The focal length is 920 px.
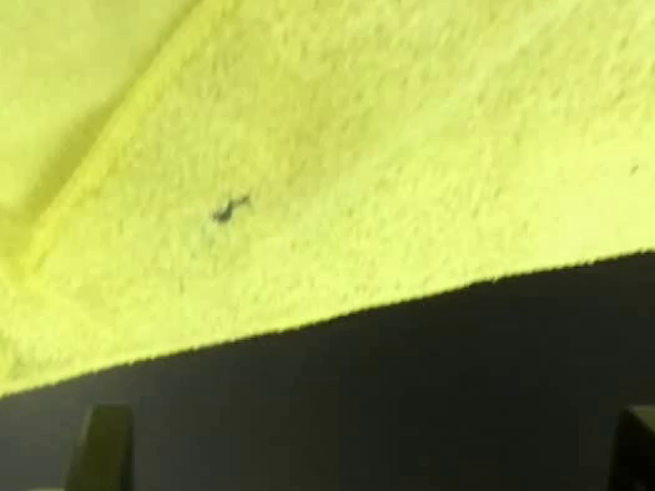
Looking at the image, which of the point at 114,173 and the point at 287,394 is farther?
the point at 287,394

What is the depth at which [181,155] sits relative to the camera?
0.652ft

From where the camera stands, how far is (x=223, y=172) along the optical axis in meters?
0.204

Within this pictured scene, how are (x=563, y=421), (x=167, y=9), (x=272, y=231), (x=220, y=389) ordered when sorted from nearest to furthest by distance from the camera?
1. (x=167, y=9)
2. (x=272, y=231)
3. (x=220, y=389)
4. (x=563, y=421)

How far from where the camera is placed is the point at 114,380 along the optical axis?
10.46 inches

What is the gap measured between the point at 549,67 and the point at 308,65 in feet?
0.177

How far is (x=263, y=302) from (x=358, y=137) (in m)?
0.053

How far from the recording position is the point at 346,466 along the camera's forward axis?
1.045 ft

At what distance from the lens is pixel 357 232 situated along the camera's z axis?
228 millimetres

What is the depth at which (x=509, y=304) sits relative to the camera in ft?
0.903

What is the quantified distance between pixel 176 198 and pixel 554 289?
123 millimetres

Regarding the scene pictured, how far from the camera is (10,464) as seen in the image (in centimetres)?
28.4

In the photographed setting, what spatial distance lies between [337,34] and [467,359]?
0.134 metres

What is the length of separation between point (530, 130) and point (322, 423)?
0.125 meters

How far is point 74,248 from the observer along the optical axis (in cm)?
20.9

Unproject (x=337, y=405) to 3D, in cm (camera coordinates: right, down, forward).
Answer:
(0.3, 5.1, 29.3)

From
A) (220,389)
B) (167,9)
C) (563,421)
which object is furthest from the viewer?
(563,421)

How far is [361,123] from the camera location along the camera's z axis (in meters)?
0.205

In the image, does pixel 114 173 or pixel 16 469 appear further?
pixel 16 469

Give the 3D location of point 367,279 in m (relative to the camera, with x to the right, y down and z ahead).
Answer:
(0.010, 0.009, 0.239)

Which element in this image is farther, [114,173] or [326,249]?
[326,249]

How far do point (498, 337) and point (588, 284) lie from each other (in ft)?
0.097

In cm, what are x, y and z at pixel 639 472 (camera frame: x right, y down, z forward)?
(5.1, 3.8, 15.9)
